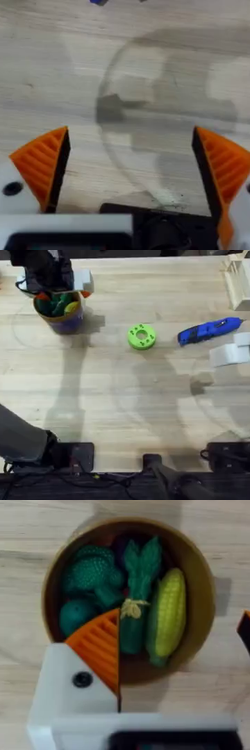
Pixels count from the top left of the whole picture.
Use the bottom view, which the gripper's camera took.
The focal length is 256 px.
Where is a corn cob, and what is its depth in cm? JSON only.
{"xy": [168, 612], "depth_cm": 24.2}
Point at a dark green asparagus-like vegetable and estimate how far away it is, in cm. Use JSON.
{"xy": [137, 588], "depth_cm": 24.1}
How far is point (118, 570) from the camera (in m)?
0.243
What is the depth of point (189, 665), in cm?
32.1
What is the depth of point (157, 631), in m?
0.245
